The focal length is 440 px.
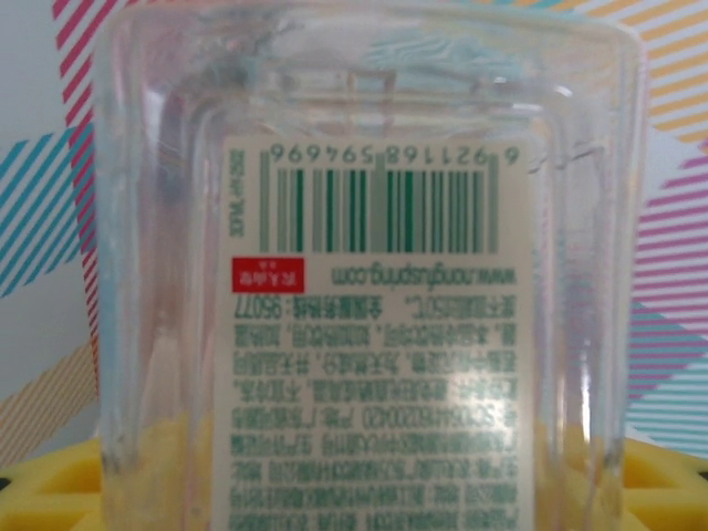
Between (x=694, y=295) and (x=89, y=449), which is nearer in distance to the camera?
(x=89, y=449)

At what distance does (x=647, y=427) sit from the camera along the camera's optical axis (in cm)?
30.4

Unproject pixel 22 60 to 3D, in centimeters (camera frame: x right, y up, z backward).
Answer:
(-13.2, 8.4, -17.4)

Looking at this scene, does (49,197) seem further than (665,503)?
Yes

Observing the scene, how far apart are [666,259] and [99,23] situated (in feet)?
1.037

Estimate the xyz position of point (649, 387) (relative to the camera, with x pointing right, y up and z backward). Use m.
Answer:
(0.202, -0.081, -0.288)

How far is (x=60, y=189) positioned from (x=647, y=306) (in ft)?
1.120

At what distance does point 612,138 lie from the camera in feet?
0.724

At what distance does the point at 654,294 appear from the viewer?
0.842ft

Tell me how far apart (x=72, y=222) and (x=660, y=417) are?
39.7 centimetres

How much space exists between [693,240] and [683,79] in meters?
0.086

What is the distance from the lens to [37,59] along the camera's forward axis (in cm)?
17.9

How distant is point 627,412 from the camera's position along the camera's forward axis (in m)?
0.302

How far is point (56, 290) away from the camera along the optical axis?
10.35 inches

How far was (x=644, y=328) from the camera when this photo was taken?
0.270 meters

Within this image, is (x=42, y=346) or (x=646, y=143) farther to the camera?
(x=42, y=346)

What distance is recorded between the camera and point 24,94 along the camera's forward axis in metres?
0.182

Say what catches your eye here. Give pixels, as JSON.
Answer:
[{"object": "barcode-labelled bottle", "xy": [371, 288]}]
